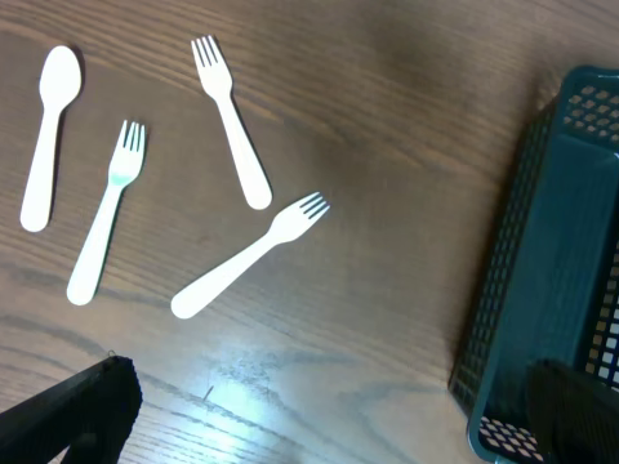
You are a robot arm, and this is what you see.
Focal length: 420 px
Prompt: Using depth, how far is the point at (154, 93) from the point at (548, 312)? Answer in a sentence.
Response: That's roughly 40.5 cm.

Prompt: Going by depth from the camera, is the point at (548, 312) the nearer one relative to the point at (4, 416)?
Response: No

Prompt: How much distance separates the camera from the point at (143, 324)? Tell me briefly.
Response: Around 36.2 cm.

